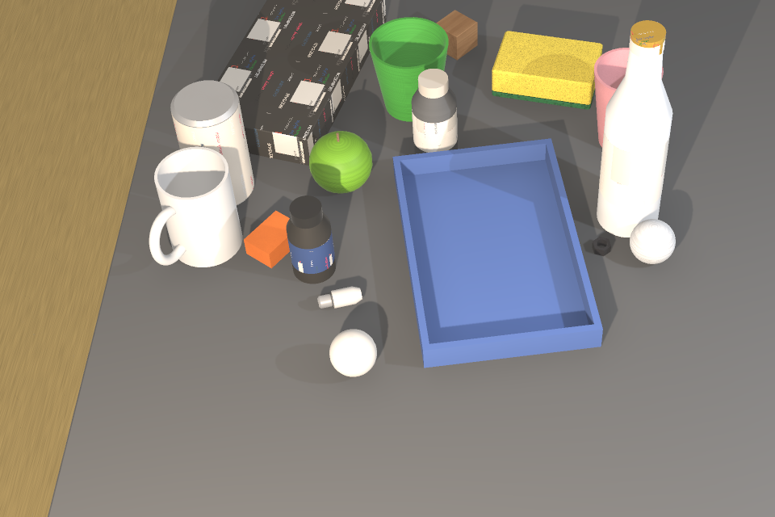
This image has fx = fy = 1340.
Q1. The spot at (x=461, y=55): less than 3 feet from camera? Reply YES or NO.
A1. NO

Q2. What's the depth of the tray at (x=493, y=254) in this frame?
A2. It's roughly 4.2 feet from the lens.

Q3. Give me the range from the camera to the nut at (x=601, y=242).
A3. 4.2 feet, roughly.

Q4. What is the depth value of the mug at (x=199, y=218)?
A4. About 4.1 feet.

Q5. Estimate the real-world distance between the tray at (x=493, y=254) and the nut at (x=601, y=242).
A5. 0.3 feet or so.

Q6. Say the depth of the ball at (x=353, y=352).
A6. The camera is 3.9 feet from the ball at (x=353, y=352).

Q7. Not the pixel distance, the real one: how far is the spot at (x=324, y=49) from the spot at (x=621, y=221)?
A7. About 1.3 feet, straight-line.

